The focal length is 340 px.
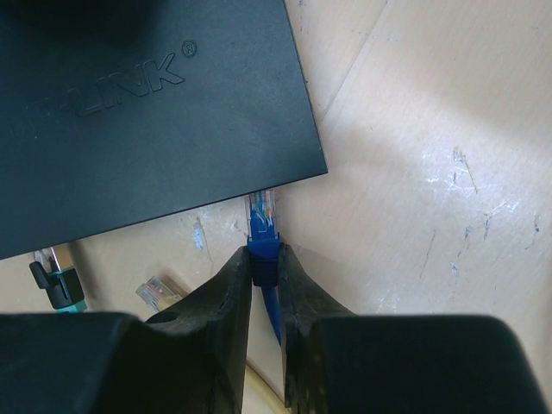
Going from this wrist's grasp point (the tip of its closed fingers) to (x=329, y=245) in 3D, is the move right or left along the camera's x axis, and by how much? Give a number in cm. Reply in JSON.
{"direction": "right", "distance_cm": 2.7}

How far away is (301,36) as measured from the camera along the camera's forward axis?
0.132m

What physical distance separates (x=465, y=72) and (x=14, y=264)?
222 millimetres

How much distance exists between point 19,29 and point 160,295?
0.115m

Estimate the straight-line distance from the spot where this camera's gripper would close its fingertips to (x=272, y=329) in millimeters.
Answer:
36

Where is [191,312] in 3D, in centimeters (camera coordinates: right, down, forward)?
(-2.0, 2.3, 7.7)

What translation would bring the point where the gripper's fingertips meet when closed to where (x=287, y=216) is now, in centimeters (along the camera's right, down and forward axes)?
(0.9, -1.6, -0.3)

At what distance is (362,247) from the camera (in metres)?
0.143

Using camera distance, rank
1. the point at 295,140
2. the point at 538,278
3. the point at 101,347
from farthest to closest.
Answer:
the point at 538,278 > the point at 295,140 > the point at 101,347

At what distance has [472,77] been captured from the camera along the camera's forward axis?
0.126 m

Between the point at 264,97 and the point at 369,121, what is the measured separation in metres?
0.045

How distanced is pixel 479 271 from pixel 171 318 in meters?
0.124

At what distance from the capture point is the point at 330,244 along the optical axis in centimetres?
14.5

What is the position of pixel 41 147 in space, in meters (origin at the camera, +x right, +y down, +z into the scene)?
(-0.090, -0.024, 0.129)

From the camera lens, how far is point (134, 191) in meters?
0.127

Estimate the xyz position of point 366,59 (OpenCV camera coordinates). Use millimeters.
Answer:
(34, -57, 130)

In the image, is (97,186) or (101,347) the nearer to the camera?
(101,347)

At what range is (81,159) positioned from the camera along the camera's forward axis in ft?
0.419

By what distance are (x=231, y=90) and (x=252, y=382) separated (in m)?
0.130

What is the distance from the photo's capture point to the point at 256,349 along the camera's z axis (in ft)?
0.524

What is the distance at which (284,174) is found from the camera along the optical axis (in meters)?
0.118

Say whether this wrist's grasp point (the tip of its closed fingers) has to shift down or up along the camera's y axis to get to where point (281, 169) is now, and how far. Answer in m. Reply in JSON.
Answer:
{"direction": "up", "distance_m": 0.033}

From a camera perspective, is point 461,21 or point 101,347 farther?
point 461,21

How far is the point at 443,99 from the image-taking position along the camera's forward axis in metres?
0.129

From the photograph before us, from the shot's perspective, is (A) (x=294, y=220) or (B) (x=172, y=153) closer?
(B) (x=172, y=153)

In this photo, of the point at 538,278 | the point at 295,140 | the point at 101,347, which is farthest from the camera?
the point at 538,278

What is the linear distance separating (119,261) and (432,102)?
0.502ft
